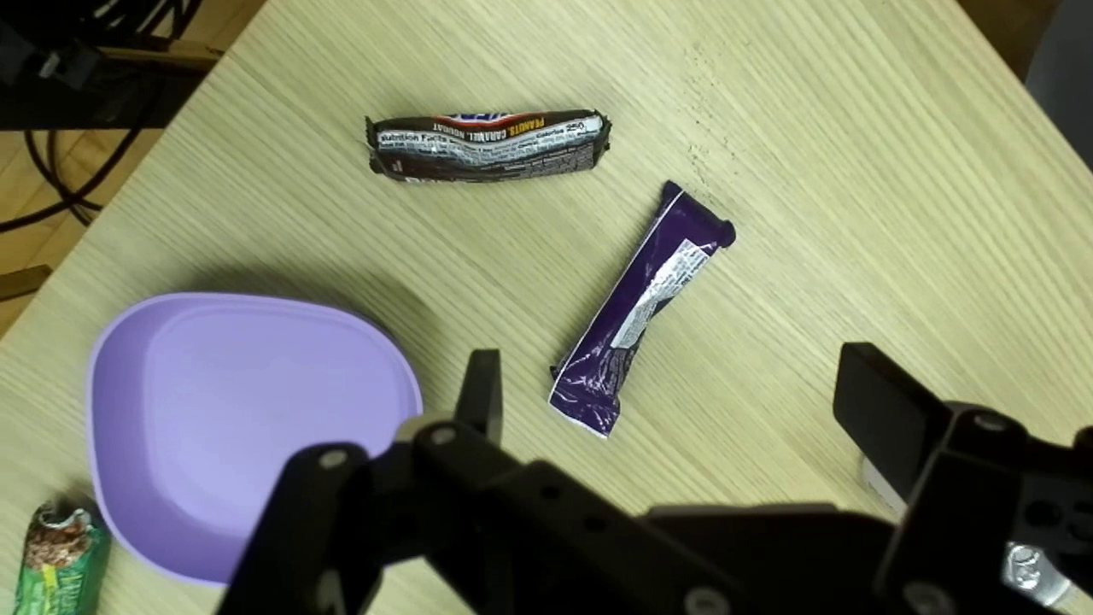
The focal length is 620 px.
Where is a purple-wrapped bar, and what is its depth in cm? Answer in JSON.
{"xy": [688, 233], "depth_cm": 33.4}
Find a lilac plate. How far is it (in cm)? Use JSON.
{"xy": [236, 378], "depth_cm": 37.0}
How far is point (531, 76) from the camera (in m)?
0.331
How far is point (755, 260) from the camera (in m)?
0.360
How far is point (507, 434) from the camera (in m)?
0.386
